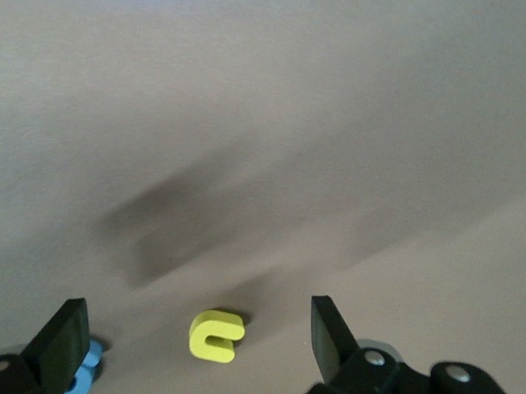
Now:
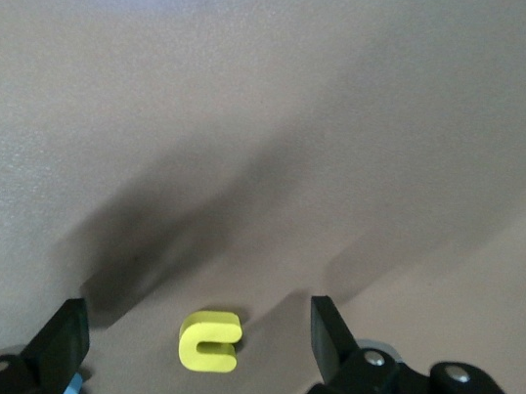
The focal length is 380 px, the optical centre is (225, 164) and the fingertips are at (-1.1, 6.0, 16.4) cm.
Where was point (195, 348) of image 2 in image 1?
[204, 340]
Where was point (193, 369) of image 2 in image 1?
[198, 357]
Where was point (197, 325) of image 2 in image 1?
[209, 322]
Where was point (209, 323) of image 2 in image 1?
[216, 322]
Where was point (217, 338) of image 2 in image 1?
[223, 335]
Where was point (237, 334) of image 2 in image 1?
[240, 333]
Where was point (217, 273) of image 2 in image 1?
[223, 270]
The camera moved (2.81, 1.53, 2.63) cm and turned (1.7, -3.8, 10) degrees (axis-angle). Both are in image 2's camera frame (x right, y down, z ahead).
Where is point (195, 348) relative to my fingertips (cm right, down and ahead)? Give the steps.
In image 1: (204, 340)
Lens distortion: small
Corrected for the turn = (204, 340) rotated by (-1.7, 3.8, -10) degrees = (261, 353)
Shift in x = 261 - 195 = 66 px
Pixels from centre = 261 - 225 = 36 px
Depth = (focal length × move right - pixels from centre × move ahead) / shift = (380 × 2.81 - 36 × 2.63) / 66 = (1067.8 - 94.68) / 66 = 973.12 / 66 = 14.7 cm
Right of the camera = (x - centre x) × depth / focal length = (195 - 225) × 14.7 / 380 = -1.2 cm
Down from the camera = (y - centre y) × depth / focal length = (348 - 164) × 14.7 / 380 = 7.1 cm
Offset = (right, down, depth) - fingertips = (-1.2, 7.1, 14.7) - (-1.1, 6.0, 16.4) = (-0.1, 1.1, -1.7) cm
Between the fingers? maybe
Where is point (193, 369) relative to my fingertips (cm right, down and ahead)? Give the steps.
In image 1: (198, 357)
Lens distortion: small
Corrected for the turn = (198, 357) rotated by (-1.7, 3.8, -10) degrees = (258, 371)
Shift in x = 258 - 193 = 65 px
Pixels from centre = 258 - 225 = 33 px
Depth = (focal length × move right - pixels from centre × move ahead) / shift = (380 × 2.81 - 33 × 2.63) / 65 = (1067.8 - 86.79) / 65 = 981.01 / 65 = 15.1 cm
Right of the camera = (x - centre x) × depth / focal length = (193 - 225) × 15.1 / 380 = -1.3 cm
Down from the camera = (y - centre y) × depth / focal length = (369 - 164) × 15.1 / 380 = 8.1 cm
Offset = (right, down, depth) - fingertips = (-1.3, 8.1, 15.1) - (-1.1, 6.0, 16.4) = (-0.2, 2.1, -1.3) cm
Between the fingers? no
